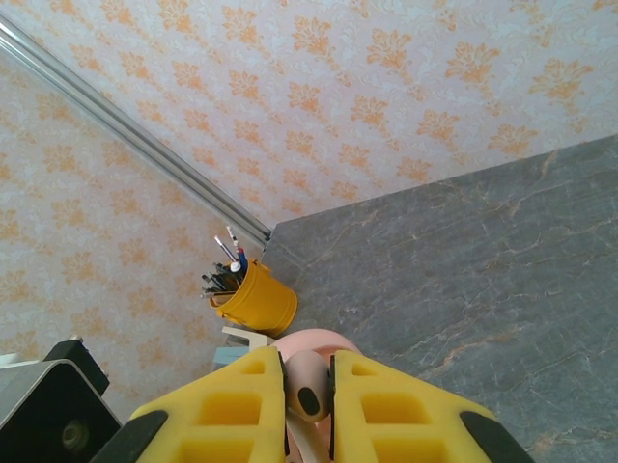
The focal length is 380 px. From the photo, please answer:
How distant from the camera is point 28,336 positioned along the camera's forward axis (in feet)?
1.88

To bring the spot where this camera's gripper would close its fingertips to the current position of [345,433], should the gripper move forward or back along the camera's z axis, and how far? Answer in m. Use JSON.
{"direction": "back", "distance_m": 0.035}

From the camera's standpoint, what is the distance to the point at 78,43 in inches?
23.32

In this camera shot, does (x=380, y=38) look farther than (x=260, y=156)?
No

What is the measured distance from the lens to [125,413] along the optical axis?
25.50 inches

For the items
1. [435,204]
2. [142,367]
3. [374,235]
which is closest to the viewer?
[435,204]

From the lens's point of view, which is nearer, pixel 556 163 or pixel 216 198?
pixel 556 163

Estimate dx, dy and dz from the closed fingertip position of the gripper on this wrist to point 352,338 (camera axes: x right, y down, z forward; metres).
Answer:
(0.055, 0.116, 0.425)

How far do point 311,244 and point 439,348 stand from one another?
0.35m

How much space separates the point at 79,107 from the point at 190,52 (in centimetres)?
28.0

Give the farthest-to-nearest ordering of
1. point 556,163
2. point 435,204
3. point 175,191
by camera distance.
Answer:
point 175,191 > point 435,204 > point 556,163

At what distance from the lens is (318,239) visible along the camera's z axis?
713 mm

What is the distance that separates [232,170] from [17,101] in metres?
0.36

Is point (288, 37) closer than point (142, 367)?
Yes

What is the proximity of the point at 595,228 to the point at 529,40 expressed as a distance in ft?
0.67

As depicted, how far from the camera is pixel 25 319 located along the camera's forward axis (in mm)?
573

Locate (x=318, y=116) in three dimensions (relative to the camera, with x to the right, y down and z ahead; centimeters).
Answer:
(0.8, -16.7, 56.1)

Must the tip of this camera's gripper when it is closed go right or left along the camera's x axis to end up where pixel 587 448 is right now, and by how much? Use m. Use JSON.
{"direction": "right", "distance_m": 0.216}

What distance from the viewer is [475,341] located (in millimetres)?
402

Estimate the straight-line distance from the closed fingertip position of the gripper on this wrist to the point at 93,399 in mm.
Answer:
72

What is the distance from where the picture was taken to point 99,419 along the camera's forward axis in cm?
11.5

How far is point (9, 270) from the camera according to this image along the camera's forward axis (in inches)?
22.38

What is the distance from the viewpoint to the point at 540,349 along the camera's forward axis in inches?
14.04

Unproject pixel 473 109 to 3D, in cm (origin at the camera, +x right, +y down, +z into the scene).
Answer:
(20.0, -14.8, 46.8)

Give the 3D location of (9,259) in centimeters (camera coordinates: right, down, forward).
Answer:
(-46.3, 4.8, 57.0)

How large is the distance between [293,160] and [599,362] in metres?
0.50

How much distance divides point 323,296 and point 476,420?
1.817 feet
